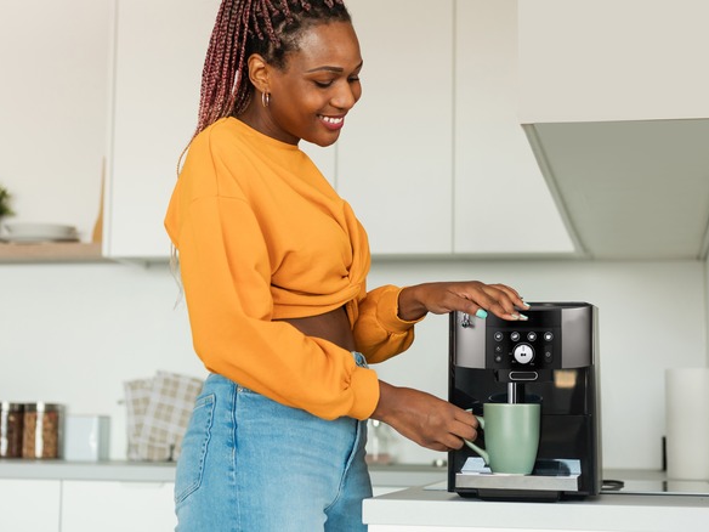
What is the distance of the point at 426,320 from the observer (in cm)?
306

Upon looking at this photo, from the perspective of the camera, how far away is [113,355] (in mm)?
3277

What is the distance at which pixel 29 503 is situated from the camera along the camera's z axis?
2.83 m

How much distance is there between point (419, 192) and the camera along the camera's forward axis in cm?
278

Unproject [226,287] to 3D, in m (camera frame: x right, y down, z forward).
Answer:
(-0.14, 0.02, 1.24)

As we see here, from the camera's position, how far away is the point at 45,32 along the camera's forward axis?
135 inches

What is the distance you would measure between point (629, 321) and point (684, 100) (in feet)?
5.74

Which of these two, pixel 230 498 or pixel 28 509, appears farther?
pixel 28 509

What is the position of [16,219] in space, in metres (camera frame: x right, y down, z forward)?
(-1.00, -0.14, 3.37)

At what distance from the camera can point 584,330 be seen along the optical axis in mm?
1359

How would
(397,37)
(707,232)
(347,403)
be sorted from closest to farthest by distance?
(347,403)
(707,232)
(397,37)

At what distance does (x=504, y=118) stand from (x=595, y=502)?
63.4 inches

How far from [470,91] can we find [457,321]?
1.45 m

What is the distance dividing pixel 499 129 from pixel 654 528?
166 cm

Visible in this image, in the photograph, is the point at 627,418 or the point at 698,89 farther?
the point at 627,418

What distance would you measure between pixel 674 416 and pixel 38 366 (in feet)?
6.21

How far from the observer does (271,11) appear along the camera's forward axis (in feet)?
4.55

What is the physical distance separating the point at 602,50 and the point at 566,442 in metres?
0.47

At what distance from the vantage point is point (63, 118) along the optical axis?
11.1ft

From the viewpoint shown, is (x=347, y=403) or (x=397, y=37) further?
(x=397, y=37)

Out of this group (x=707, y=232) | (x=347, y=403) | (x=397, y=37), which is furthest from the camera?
(x=397, y=37)

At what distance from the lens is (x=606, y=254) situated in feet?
9.31

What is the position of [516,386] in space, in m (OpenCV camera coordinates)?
(0.20, 0.15, 1.38)
